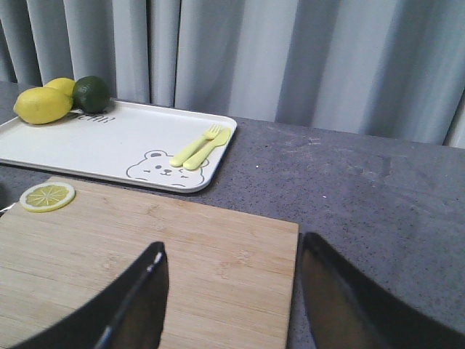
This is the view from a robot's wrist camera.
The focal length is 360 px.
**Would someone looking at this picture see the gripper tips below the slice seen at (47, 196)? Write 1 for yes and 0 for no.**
1

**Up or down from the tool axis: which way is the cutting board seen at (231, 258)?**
down

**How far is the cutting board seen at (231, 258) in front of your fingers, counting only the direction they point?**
about 210 mm

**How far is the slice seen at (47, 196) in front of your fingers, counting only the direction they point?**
about 290 mm

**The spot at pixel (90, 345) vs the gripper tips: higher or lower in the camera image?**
lower

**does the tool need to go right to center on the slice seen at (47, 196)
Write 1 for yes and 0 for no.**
0

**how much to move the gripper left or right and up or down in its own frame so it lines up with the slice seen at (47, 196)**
223 mm to the left; 114 mm down

